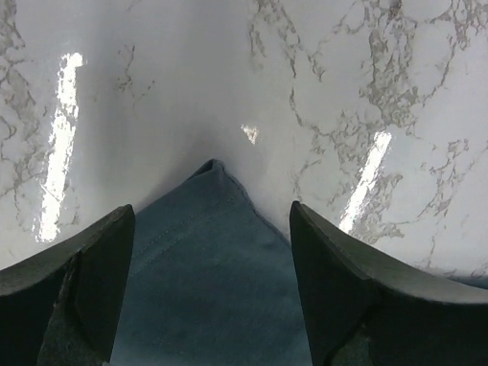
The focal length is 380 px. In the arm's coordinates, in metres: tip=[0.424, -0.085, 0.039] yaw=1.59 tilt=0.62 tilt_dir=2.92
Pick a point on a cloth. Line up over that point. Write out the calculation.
Cloth: at (212, 327)
Spot straight below the gripper: (203, 197)
Gap right in the picture ≈ 0.005 m
Gap up in the picture ≈ -0.071 m
Picture right, in the arm's axes = (cos(yaw), sin(yaw)) = (cos(1.59), sin(1.59)) = (-0.019, 1.000)
Picture up, in the arm's axes = (-sin(yaw), cos(yaw)) = (-1.000, -0.019)
Move = gap right × picture right + gap up × picture up = 0.005 × (-0.019, 1.000) + (-0.071) × (-1.000, -0.019) = (0.071, 0.006) m
Goal = tip + move = (0.424, -0.085) + (0.071, 0.006) = (0.495, -0.079) m
Length of the move = √(0.071² + 0.006²) = 0.071 m
Already lined up (within 0.02 m)? 0.071 ≥ 0.02, so no
